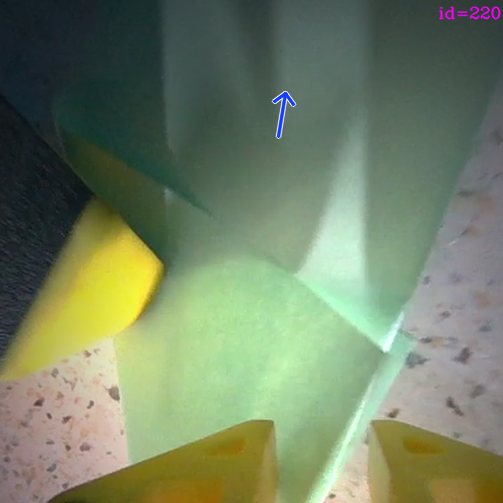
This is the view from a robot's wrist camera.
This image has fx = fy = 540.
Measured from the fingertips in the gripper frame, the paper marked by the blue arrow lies 8 millimetres left, 51 millimetres up and 50 millimetres forward.
